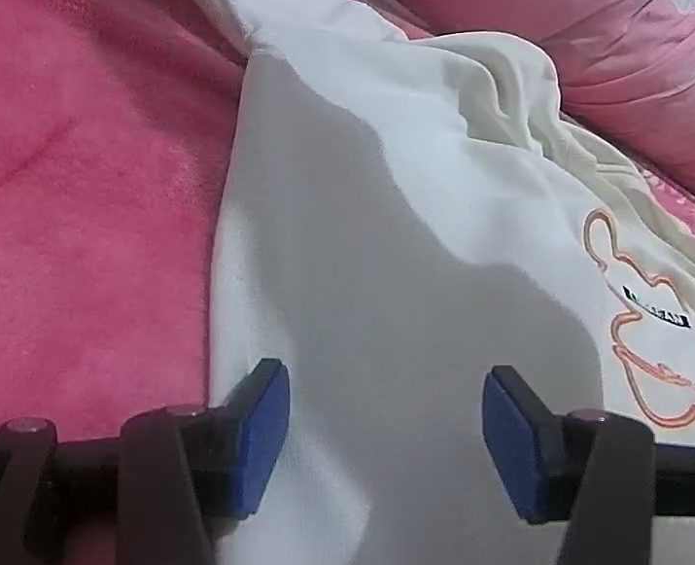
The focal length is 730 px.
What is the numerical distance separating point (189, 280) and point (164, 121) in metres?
0.075

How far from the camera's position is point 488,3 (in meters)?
0.570

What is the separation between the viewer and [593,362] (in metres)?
0.265

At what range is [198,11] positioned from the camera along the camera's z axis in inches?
12.17

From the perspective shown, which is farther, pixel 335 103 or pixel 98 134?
pixel 335 103

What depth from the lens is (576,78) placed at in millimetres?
626

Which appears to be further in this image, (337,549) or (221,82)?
(221,82)

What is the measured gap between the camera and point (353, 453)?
0.158m

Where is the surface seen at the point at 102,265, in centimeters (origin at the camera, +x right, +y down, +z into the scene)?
(-5.5, -0.3, 15.7)

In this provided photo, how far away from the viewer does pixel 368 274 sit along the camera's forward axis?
21.6 centimetres

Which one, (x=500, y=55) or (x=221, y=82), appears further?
(x=500, y=55)

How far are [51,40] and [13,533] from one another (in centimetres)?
19.0

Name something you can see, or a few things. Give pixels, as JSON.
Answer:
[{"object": "white garment", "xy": [406, 228]}]

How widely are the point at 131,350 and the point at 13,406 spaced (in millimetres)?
32

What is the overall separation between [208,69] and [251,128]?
0.052 metres

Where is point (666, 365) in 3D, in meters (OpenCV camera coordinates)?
(0.149, 0.041, 0.318)

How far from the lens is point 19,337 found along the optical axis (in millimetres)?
128

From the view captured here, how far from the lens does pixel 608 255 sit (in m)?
0.394
